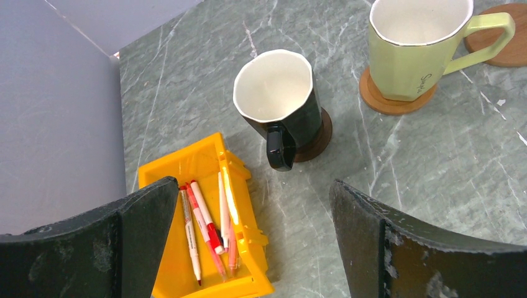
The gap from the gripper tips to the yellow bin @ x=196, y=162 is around 21.3 cm.
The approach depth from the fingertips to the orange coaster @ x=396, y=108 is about 16.9 cm.
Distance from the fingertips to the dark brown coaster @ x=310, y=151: 20.8 cm.
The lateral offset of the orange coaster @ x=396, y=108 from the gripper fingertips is 16.8 cm to the right.
